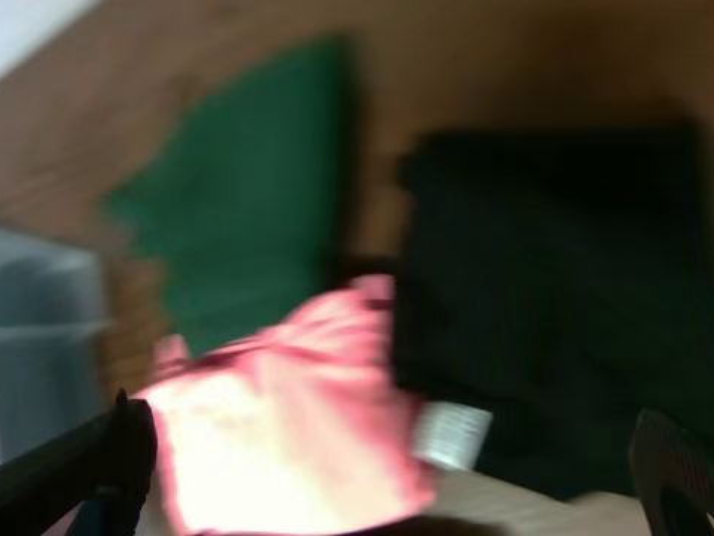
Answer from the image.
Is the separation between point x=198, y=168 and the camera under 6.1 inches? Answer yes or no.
No.
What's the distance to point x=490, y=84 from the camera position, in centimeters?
About 28.0 centimeters.
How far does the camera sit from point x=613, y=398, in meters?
About 0.199 meters.
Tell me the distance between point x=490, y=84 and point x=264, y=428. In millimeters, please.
About 239 millimeters.
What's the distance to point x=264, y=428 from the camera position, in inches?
About 11.0 inches.
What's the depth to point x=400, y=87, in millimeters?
About 307 millimeters.
